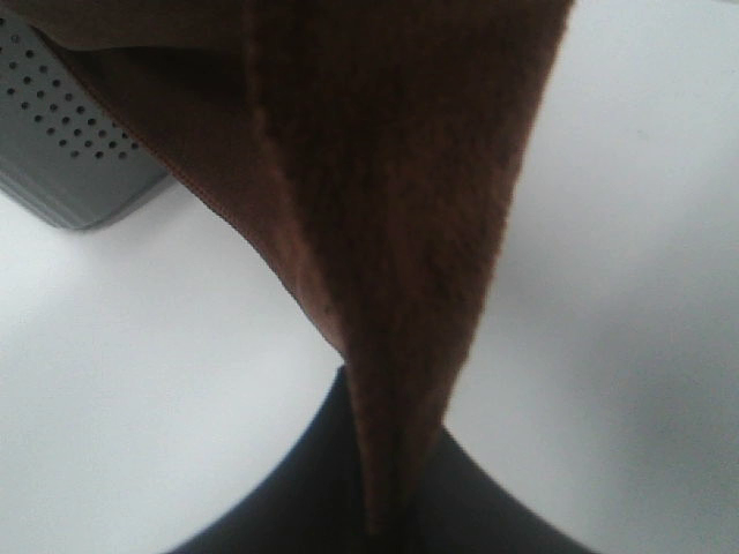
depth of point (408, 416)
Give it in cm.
9.3 cm
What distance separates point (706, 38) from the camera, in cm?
29.8 cm
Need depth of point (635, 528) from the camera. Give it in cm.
21.1 cm
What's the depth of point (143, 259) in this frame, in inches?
12.6 in
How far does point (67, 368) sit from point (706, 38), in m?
0.369 m
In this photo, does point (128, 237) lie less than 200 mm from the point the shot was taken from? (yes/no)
no
